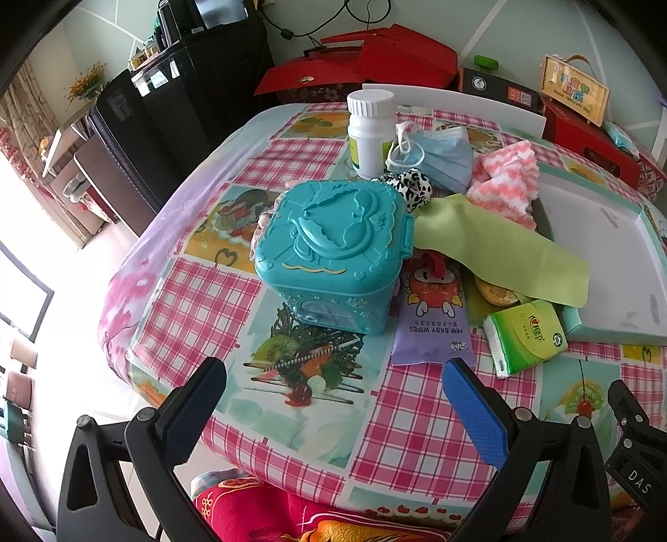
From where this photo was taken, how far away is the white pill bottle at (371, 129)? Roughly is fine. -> 0.22m.
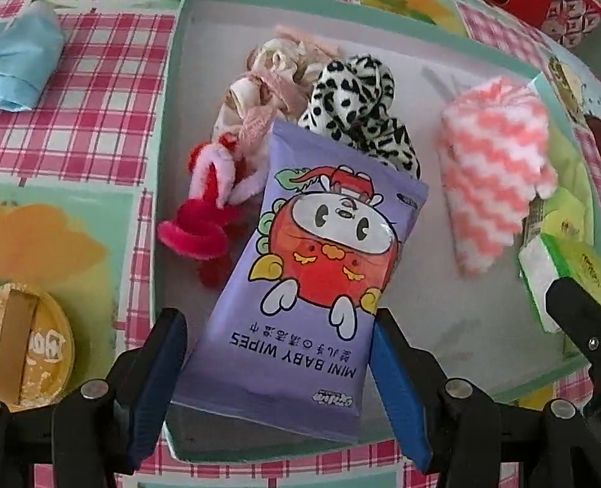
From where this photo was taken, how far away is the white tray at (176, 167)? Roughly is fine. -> 0.16m.
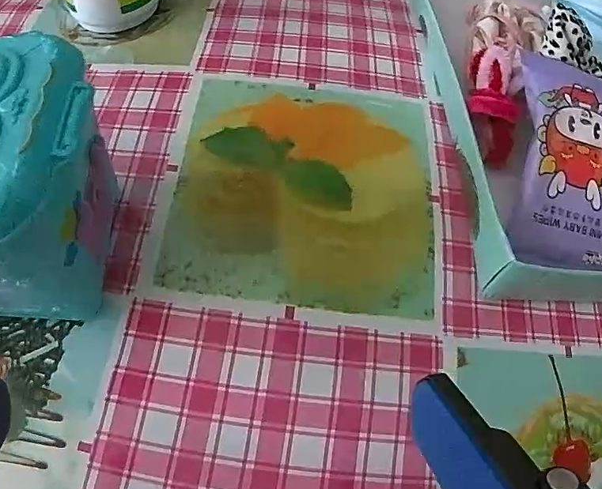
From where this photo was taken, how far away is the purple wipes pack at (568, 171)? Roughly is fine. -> 0.19m.
